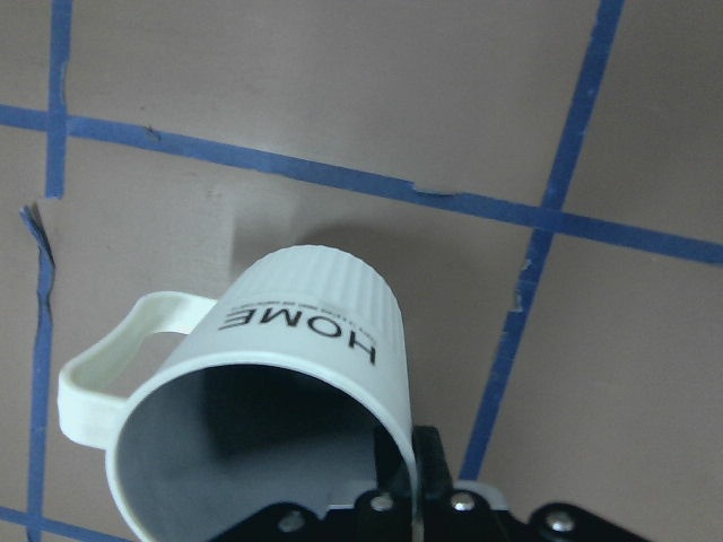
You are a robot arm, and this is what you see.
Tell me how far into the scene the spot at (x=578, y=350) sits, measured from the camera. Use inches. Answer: about 10.0 inches
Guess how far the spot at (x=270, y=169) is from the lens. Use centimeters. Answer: about 25.0 centimeters
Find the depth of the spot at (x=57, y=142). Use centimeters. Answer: about 25.8 centimeters
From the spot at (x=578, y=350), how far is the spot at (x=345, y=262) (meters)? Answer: about 0.131 meters
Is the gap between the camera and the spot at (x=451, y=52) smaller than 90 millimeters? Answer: no
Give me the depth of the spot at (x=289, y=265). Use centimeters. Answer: about 18.3 centimeters
